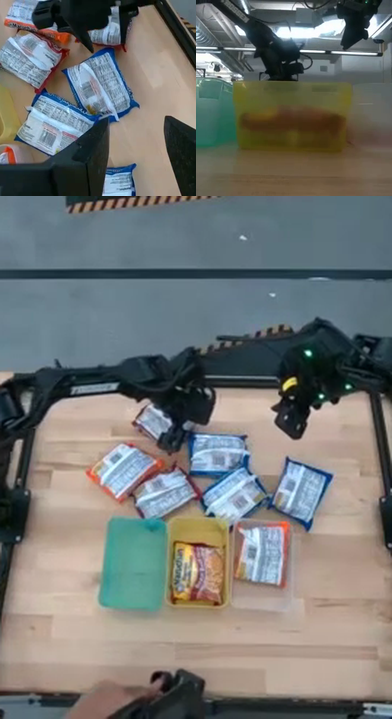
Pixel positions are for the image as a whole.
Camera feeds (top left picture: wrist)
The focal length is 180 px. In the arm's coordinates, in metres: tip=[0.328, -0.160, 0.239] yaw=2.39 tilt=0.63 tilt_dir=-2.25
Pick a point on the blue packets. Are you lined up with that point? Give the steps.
Blue packets: pixel (99, 86)
Where the gripper would land, going straight down: (129, 140)
Offset right in the image ≈ -0.057 m
Offset up in the image ≈ 0.099 m
Image right, in the arm's axes = (cos(yaw), sin(yaw)) = (cos(2.39), sin(2.39)) = (-0.731, 0.683)
Image up, in the arm's axes = (-sin(yaw), cos(yaw)) = (-0.683, -0.731)
Move = offset right × image right + offset up × image up = -0.057 × (-0.731, 0.683) + 0.099 × (-0.683, -0.731) = (-0.026, -0.111) m
New position = tip + move = (0.328, -0.160) + (-0.026, -0.111) = (0.302, -0.271) m
Distance to move = √((-0.026)² + (-0.111)²) = 0.114 m
Lined up (within 0.02 m)? 0.114 ≥ 0.02, so no
